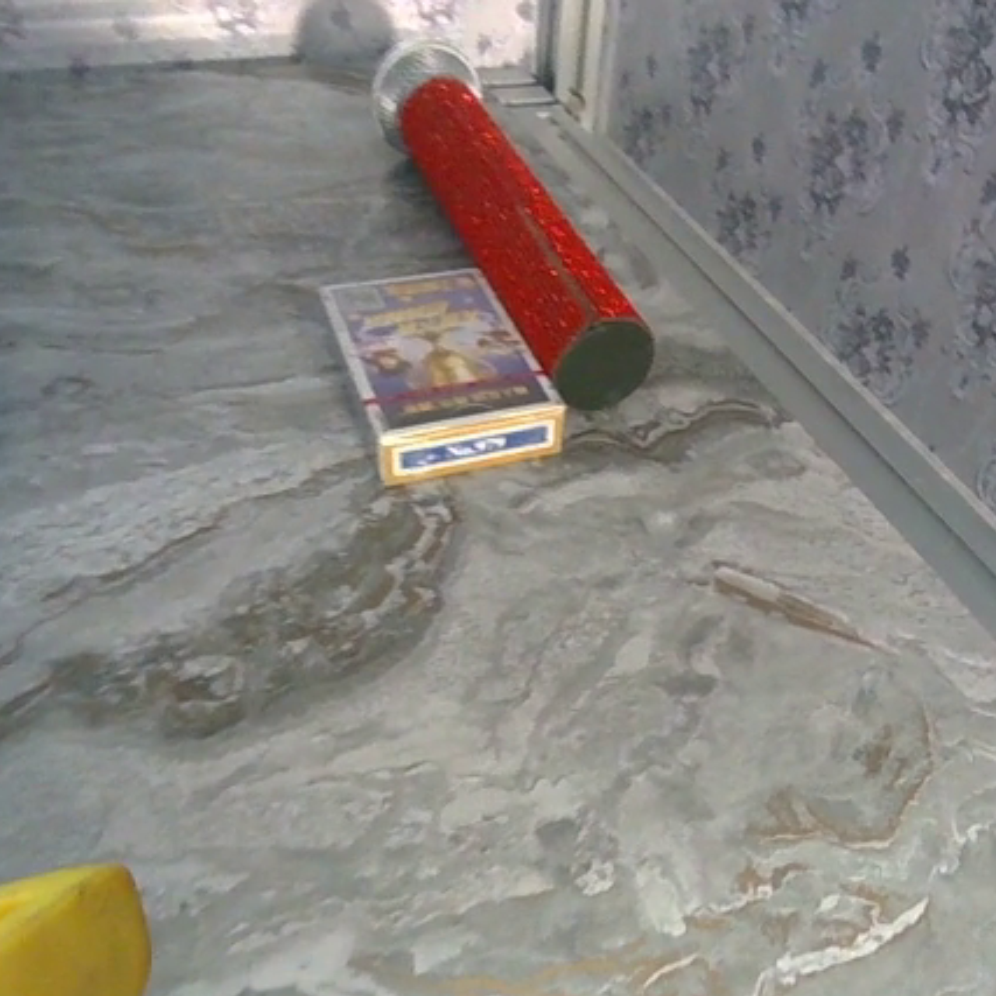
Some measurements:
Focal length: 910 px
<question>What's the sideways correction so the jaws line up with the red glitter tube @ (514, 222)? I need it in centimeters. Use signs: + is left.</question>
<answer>2.5</answer>
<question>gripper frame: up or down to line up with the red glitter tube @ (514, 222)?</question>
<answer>up</answer>
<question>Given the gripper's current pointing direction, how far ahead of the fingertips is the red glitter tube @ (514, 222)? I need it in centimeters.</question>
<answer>28.2</answer>
